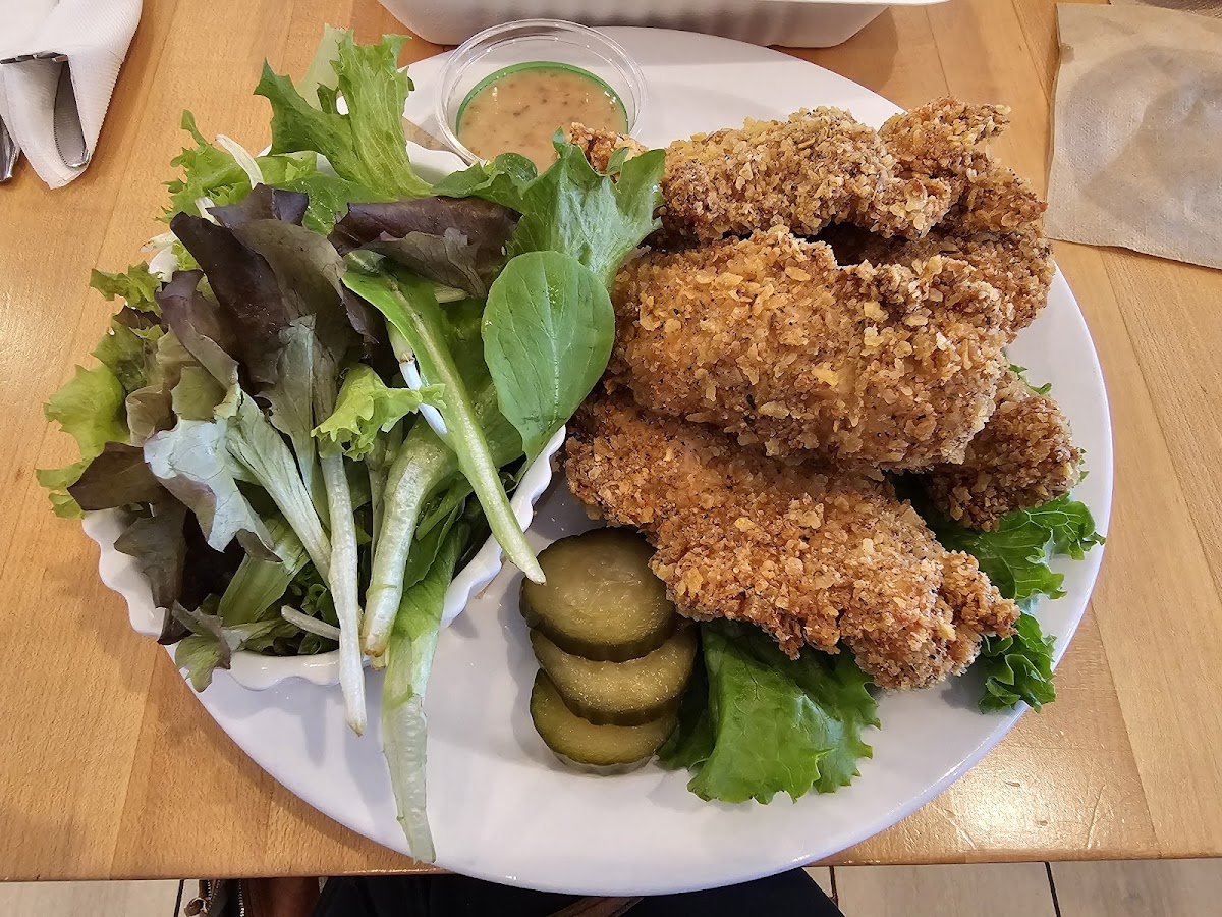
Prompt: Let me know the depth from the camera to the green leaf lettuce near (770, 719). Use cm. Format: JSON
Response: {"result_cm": 33.8}

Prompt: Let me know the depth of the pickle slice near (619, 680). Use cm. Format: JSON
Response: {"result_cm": 34.5}

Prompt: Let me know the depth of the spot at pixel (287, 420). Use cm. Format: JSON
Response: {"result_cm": 32.0}

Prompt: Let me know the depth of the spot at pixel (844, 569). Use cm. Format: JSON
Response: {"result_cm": 34.0}

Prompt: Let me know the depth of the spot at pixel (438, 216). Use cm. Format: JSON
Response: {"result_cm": 34.3}

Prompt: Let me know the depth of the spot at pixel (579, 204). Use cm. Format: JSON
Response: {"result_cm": 34.9}

